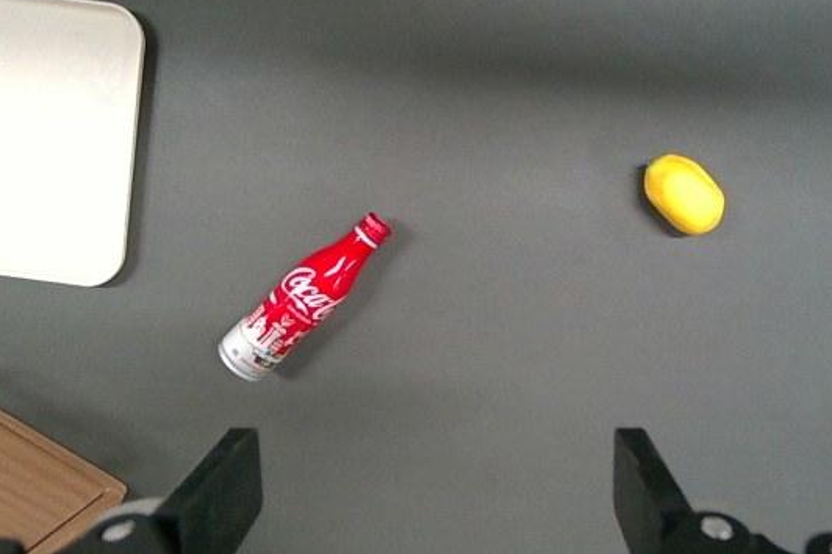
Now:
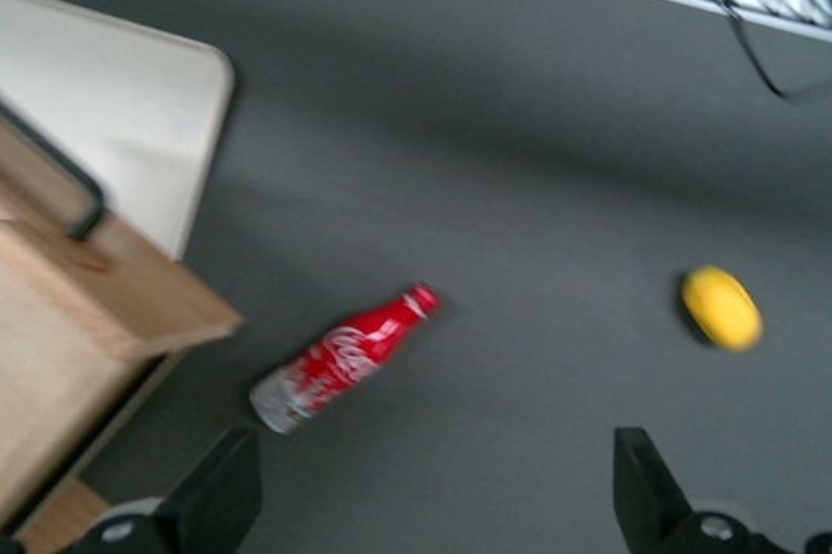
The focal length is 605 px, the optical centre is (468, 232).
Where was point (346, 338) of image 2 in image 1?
[302, 280]
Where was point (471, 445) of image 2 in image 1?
[448, 368]
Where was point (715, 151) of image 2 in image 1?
[659, 30]
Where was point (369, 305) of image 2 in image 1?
[324, 243]
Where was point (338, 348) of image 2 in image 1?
[296, 290]
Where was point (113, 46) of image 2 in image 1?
[21, 20]
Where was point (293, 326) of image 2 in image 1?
[252, 276]
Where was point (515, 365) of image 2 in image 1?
[480, 283]
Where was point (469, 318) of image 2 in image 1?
[427, 243]
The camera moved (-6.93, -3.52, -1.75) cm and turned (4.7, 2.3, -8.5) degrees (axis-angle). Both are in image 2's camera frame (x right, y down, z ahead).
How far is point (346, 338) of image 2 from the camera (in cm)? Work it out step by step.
Match in image 1: (302, 280)
Lens distortion: small
Corrected for the turn = (302, 280) rotated by (-4.7, -2.3, 8.5) degrees = (265, 304)
Parallax in x = 265 − 346 = -81 px
Pixels from centre = 265 − 468 = -203 px
Depth = (focal length × move right − pixels from centre × move ahead) ÷ parallax = (605 × (-6.93) − (-203) × (-1.75)) ÷ (-81) = (-4192.65 − 355.25) ÷ (-81) = -4547.9 ÷ (-81) = 56.1 cm
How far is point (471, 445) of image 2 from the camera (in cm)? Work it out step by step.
Match in image 1: (448, 368)
Lens distortion: small
Corrected for the turn = (448, 368) rotated by (-4.7, -2.3, 8.5) degrees = (399, 415)
Parallax in x = 399 − 471 = -72 px
Pixels from centre = 399 − 468 = -69 px
Depth = (focal length × move right − pixels from centre × move ahead) ÷ parallax = (605 × (-6.93) − (-69) × (-1.75)) ÷ (-72) = (-4192.65 − 120.75) ÷ (-72) = -4313.4 ÷ (-72) = 59.9 cm
